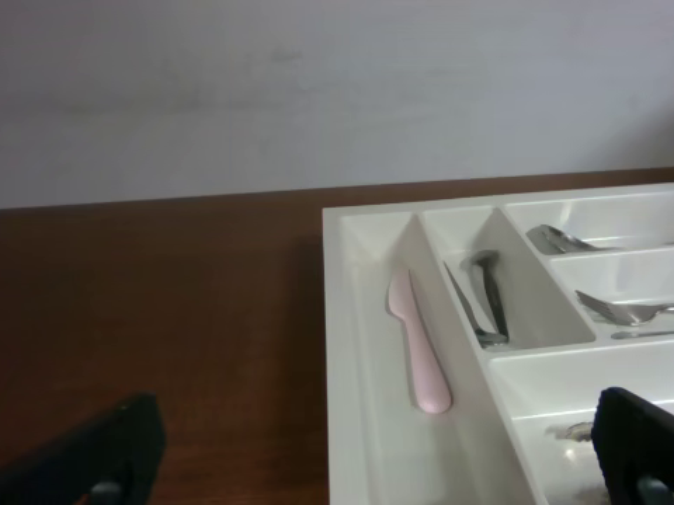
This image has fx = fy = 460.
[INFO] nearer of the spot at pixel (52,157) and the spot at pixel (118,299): The spot at pixel (118,299)
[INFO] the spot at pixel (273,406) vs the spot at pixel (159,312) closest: The spot at pixel (273,406)
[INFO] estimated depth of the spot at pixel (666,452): 0.068 m
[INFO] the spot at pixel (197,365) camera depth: 0.356 m
